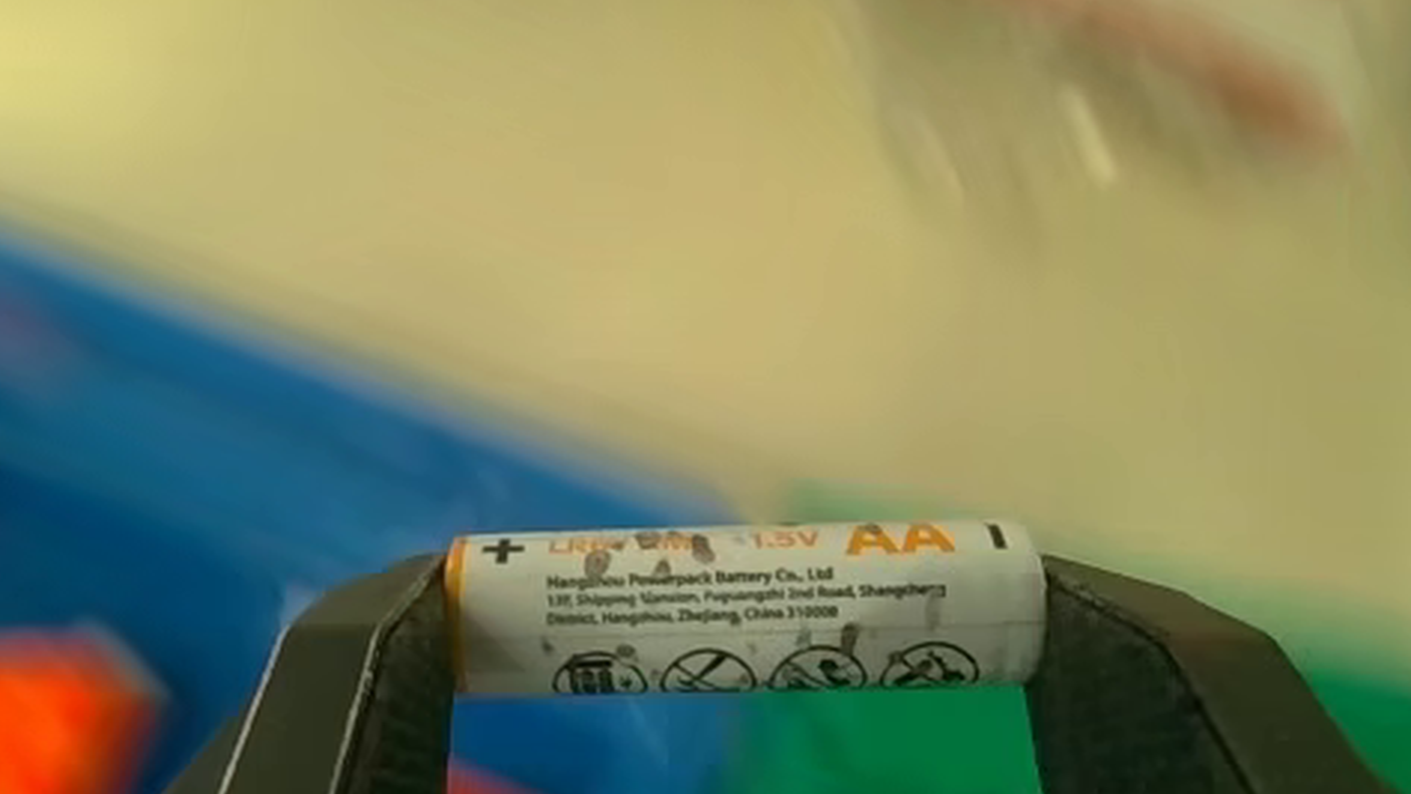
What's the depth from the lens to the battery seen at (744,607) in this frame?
Looks like 9.4 cm.

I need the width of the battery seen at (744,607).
Around 1.3 cm, I'd say.

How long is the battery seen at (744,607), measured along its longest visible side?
Best guess, 4.6 cm.

